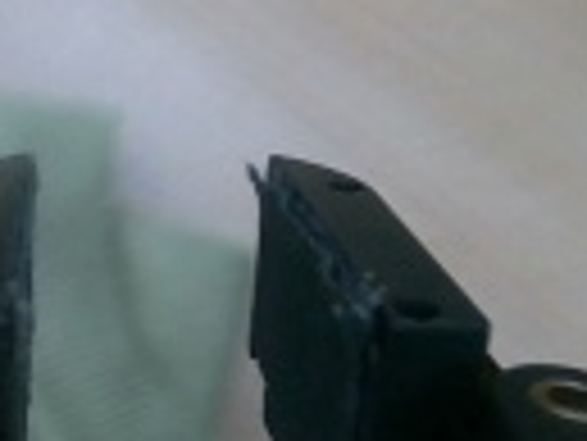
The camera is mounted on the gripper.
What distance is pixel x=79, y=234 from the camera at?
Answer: 17.5 centimetres.
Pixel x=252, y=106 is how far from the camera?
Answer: 19.5 centimetres.
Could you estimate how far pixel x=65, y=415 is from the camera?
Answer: 16.0 centimetres.
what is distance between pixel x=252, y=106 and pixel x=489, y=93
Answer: 4.7 centimetres.
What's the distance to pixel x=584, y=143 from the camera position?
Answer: 20.7 centimetres.
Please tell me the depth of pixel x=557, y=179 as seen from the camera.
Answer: 20.2 centimetres.
